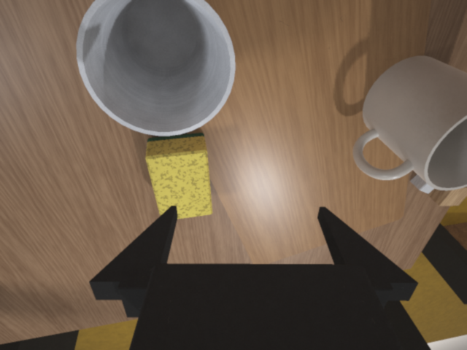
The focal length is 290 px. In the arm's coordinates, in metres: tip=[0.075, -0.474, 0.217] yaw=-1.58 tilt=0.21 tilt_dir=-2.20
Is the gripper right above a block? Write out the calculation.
Block: at (448, 196)
Spot straight below the gripper: (215, 101)
Error right in the image ~ 0.310 m
Error up in the image ~ -0.145 m
Image right, in the arm's axes = (cos(yaw), sin(yaw)) = (cos(-1.58), sin(-1.58)) = (-0.009, -1.000)
Image up, in the arm's axes = (-sin(yaw), cos(yaw)) = (1.000, -0.009)
Move = error right * image right + error up * image up = 0.310 * (-0.009, -1.000) + (-0.145) * (1.000, -0.009) = (-0.148, -0.309) m
Target = tip + move = (0.075, -0.474) + (-0.148, -0.309) = (-0.073, -0.783) m
Distance to move = sqrt((-0.148)**2 + (-0.309)**2) = 0.343 m
Lined up (within 0.02 m)? 0.343 >= 0.02, so no
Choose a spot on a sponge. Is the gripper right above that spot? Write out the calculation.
Sponge: at (180, 173)
Spot straight below the gripper: (215, 101)
Error right in the image ~ -0.041 m
Error up in the image ~ -0.057 m
Image right, in the arm's axes = (cos(yaw), sin(yaw)) = (cos(-1.58), sin(-1.58)) = (-0.009, -1.000)
Image up, in the arm's axes = (-sin(yaw), cos(yaw)) = (1.000, -0.009)
Move = error right * image right + error up * image up = -0.041 * (-0.009, -1.000) + (-0.057) * (1.000, -0.009) = (-0.057, 0.042) m
Target = tip + move = (0.075, -0.474) + (-0.057, 0.042) = (0.018, -0.432) m
Distance to move = sqrt((-0.057)**2 + 0.042**2) = 0.071 m
Lined up (within 0.02 m)? 0.071 >= 0.02, so no
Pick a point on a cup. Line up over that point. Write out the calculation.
Cup: at (156, 63)
Spot straight below the gripper: (215, 101)
Error right in the image ~ -0.050 m
Error up in the image ~ 0.041 m
Image right, in the arm's axes = (cos(yaw), sin(yaw)) = (cos(-1.58), sin(-1.58)) = (-0.009, -1.000)
Image up, in the arm's axes = (-sin(yaw), cos(yaw)) = (1.000, -0.009)
Move = error right * image right + error up * image up = -0.050 * (-0.009, -1.000) + 0.041 * (1.000, -0.009) = (0.041, 0.050) m
Target = tip + move = (0.075, -0.474) + (0.041, 0.050) = (0.116, -0.424) m
Distance to move = sqrt(0.041**2 + 0.050**2) = 0.065 m
Lined up before moving (within 0.02 m)? 0.065 >= 0.02, so no
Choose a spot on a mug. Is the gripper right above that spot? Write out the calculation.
Mug: at (419, 122)
Spot straight below the gripper: (215, 101)
Error right in the image ~ 0.164 m
Error up in the image ~ 0.005 m (measured parallel to the ground, though from here the point appears below the landing spot)
Image right, in the arm's axes = (cos(yaw), sin(yaw)) = (cos(-1.58), sin(-1.58)) = (-0.009, -1.000)
Image up, in the arm's axes = (-sin(yaw), cos(yaw)) = (1.000, -0.009)
Move = error right * image right + error up * image up = 0.164 * (-0.009, -1.000) + 0.005 * (1.000, -0.009) = (0.004, -0.164) m
Target = tip + move = (0.075, -0.474) + (0.004, -0.164) = (0.079, -0.638) m
Distance to move = sqrt(0.004**2 + (-0.164)**2) = 0.164 m
Lined up (within 0.02 m)? 0.164 >= 0.02, so no
